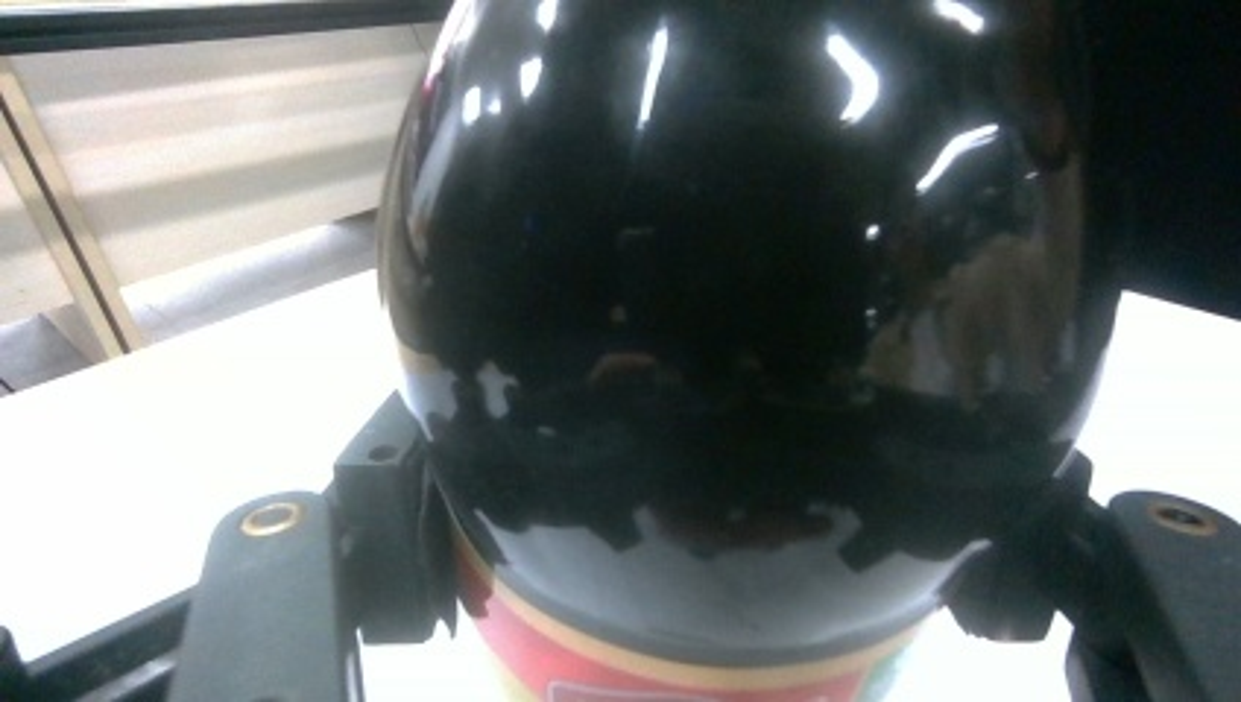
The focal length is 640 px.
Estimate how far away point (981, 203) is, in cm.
4.6
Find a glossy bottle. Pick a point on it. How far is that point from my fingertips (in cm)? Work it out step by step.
Where the fingertips would meet: pixel (674, 393), depth ~ 11.4 cm
Glossy bottle: pixel (750, 285), depth ~ 4.6 cm
Forward = object depth - fingertip depth = 4.6 - 11.4 = -6.8 cm
Right of the fingertips ~ 0.0 cm
Down from the fingertips ~ -1.2 cm
Total distance = sqrt(forward**2 + right**2 + down**2) = sqrt((-6.8)**2 + 0.0**2 + (-1.2)**2) = 6.9 cm
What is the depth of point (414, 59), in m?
1.51
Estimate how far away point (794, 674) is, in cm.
6.8
